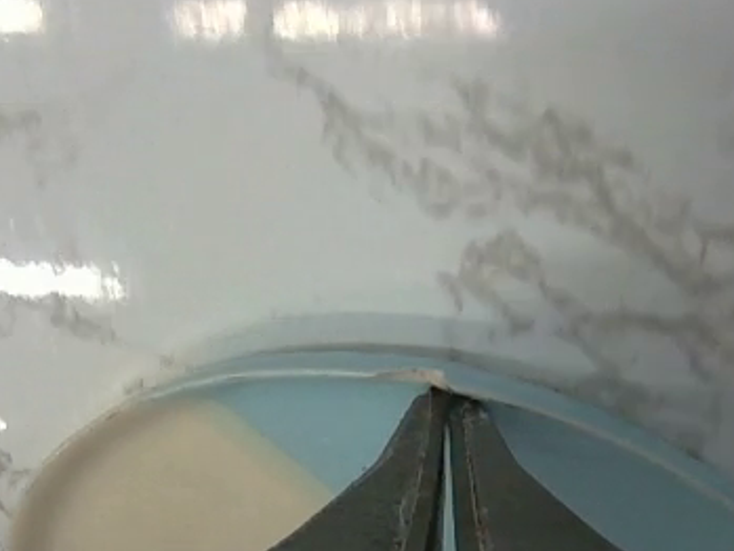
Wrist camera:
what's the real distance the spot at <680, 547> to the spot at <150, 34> 14 cm
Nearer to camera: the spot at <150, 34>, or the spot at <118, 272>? The spot at <150, 34>
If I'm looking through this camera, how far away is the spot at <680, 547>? 16 cm
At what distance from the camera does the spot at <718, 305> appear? 13 cm
